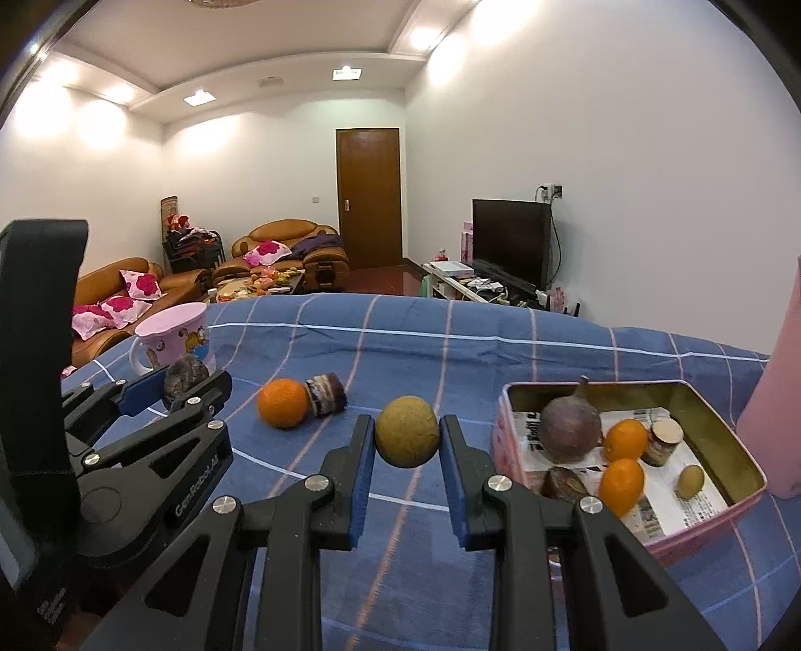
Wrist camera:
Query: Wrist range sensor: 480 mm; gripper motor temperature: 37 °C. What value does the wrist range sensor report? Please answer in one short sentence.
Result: The wrist range sensor reports 480 mm.
Query: Depth to the tan round fruit at (408, 438), please. No need to be exact.
Result: It's roughly 11 cm from the lens.
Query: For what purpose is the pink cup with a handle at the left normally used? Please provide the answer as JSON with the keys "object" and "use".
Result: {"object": "pink cup", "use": "holding beverages for drinking"}
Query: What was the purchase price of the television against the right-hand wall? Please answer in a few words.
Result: Cannot be determined from the photo.
Query: Camera distance of the blue checked cloth at (501, 361)? No need to be exact.
Result: Estimated at 29 cm.
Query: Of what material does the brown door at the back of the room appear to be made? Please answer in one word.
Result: Wood
